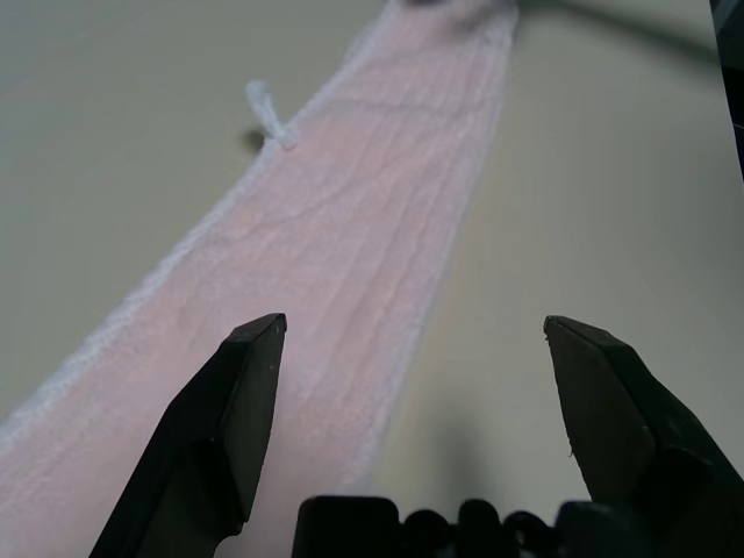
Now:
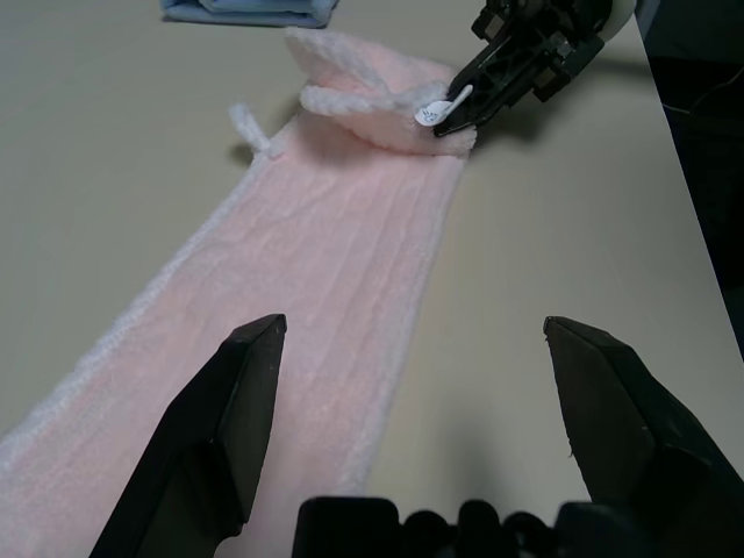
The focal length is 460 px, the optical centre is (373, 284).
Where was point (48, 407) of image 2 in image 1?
[31, 407]
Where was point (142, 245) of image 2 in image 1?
[141, 235]
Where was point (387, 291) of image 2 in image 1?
[395, 306]
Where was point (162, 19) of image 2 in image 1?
out of view
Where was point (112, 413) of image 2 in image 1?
[97, 419]
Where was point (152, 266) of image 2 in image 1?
[151, 260]
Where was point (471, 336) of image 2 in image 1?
[479, 364]
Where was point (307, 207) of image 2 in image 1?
[317, 206]
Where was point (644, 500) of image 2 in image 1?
on the gripper
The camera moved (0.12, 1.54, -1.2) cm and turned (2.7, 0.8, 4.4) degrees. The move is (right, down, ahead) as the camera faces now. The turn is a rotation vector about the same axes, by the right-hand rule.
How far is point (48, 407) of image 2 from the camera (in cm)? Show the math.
In image 1: (31, 407)
Lens distortion: small
With the camera's turn undone = (31, 407) rotated by (-2.7, -0.8, -4.4) degrees = (27, 459)
Parallax in y = 459 - 407 = 52 px
Pixels from centre = 459 - 284 = 175 px
Depth = (focal length * move down - pixels from centre * move ahead) / parallax = (460 * 1.54 - 175 * (-1.2)) / 52 = (708.4 - (-210)) / 52 = 918.4 / 52 = 17.7 cm
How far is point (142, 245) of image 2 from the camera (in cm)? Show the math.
In image 1: (141, 235)
Lens distortion: small
With the camera's turn undone = (141, 235) rotated by (-2.7, -0.8, -4.4) degrees = (131, 275)
Parallax in y = 275 - 245 = 30 px
Pixels from centre = 275 - 284 = -9 px
Depth = (focal length * move down - pixels from centre * move ahead) / parallax = (460 * 1.54 - (-9) * (-1.2)) / 30 = (708.4 - 10.8) / 30 = 697.6 / 30 = 23.3 cm
